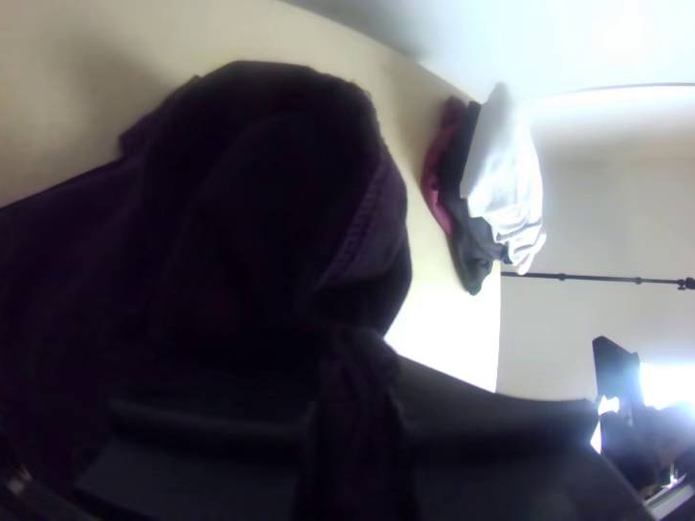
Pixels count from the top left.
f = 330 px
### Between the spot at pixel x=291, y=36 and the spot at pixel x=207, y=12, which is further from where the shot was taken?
the spot at pixel x=291, y=36

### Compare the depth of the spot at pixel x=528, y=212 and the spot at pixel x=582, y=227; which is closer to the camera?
the spot at pixel x=528, y=212

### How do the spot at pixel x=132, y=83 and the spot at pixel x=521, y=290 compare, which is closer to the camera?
the spot at pixel x=132, y=83

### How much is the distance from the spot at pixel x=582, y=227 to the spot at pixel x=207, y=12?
roughly 177.7cm

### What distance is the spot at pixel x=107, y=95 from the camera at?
roughly 17.3cm

